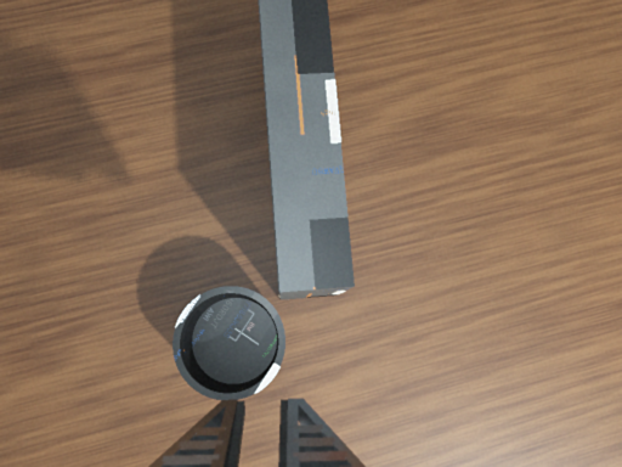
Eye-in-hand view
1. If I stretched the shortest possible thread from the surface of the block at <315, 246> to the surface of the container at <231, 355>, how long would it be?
0.5 centimeters
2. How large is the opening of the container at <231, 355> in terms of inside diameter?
4.5 centimeters
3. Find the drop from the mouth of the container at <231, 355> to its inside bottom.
2.6 centimeters
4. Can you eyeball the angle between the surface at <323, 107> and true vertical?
90 degrees
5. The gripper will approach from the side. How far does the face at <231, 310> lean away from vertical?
90 degrees
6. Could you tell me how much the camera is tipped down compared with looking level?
80 degrees
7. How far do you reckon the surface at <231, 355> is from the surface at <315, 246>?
8.9 centimeters
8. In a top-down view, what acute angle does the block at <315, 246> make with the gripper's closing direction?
86 degrees
